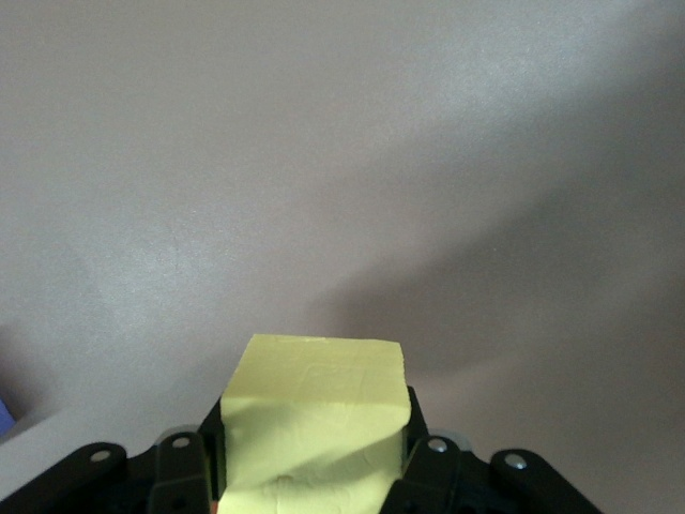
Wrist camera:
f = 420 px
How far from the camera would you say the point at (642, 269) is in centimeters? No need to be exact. Roughly 26 centimeters.
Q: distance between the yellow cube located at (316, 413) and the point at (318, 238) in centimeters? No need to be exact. Roughly 14 centimeters.
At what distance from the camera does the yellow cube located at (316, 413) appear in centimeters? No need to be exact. Roughly 12 centimeters.
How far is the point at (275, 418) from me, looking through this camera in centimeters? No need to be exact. Roughly 12 centimeters.
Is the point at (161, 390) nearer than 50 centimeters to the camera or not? Yes.
